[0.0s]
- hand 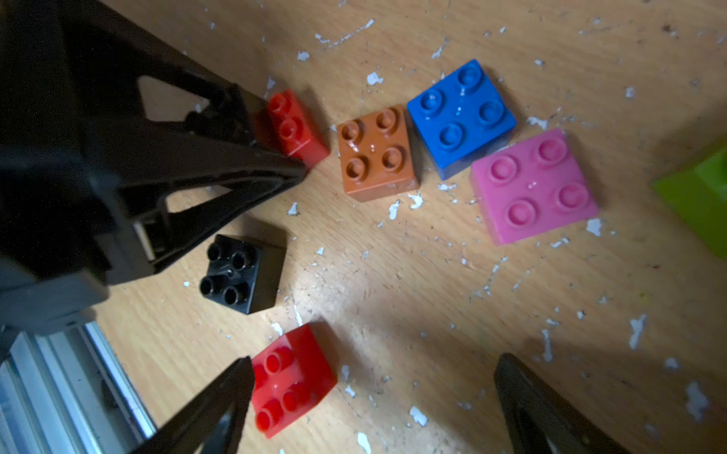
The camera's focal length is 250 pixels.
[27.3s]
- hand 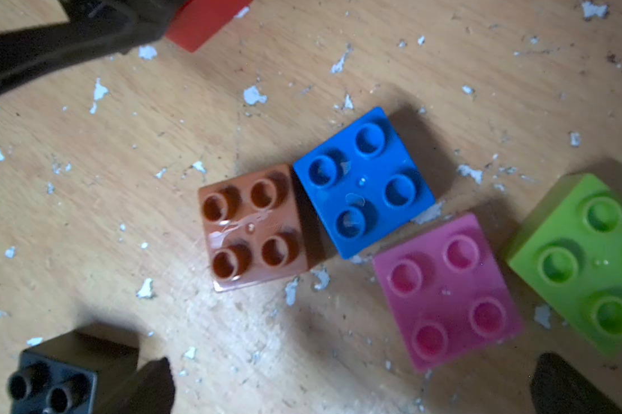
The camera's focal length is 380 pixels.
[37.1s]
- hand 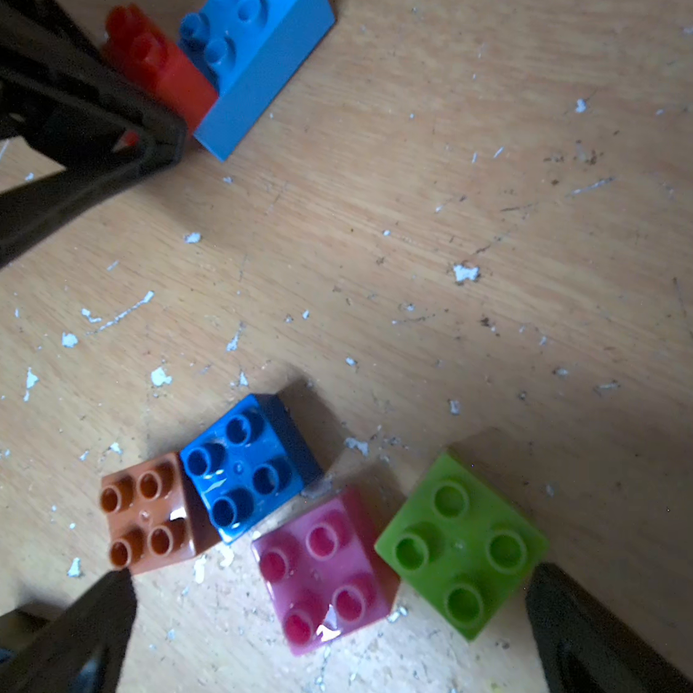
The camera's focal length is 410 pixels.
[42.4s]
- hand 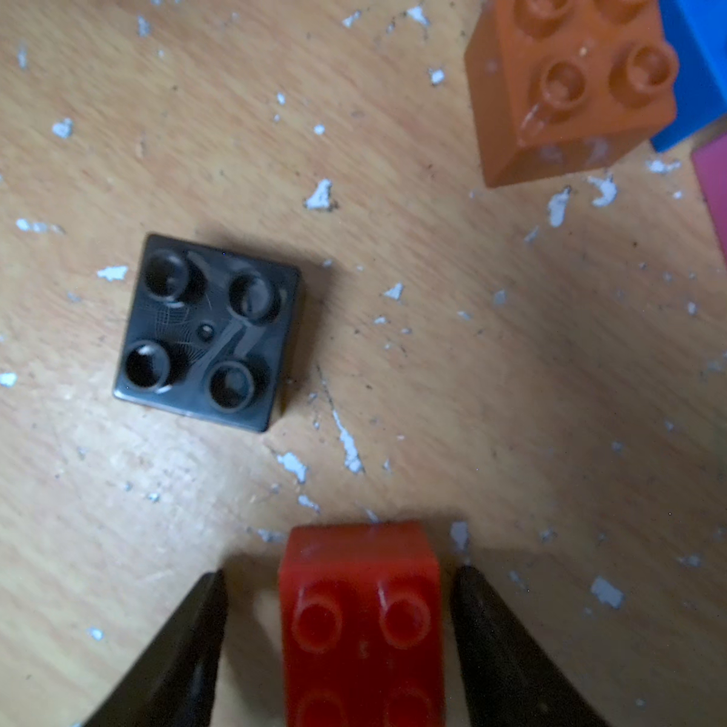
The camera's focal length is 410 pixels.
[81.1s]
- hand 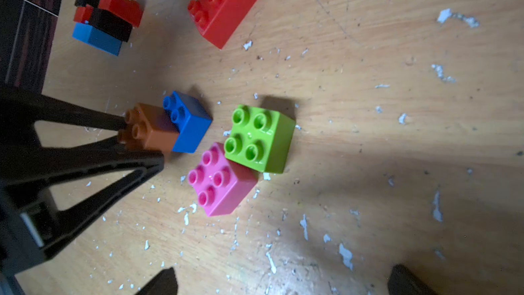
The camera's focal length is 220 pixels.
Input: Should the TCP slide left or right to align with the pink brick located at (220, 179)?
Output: left
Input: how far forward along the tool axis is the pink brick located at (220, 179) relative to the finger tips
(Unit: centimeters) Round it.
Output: 5
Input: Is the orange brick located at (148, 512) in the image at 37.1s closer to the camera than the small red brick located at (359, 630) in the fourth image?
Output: No.
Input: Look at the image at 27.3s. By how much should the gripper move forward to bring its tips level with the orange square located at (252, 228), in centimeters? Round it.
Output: 3
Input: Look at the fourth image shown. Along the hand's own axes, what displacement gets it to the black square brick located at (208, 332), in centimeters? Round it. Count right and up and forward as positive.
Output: [-2, +6, +1]
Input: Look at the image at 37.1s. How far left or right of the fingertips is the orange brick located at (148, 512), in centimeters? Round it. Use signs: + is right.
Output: -6
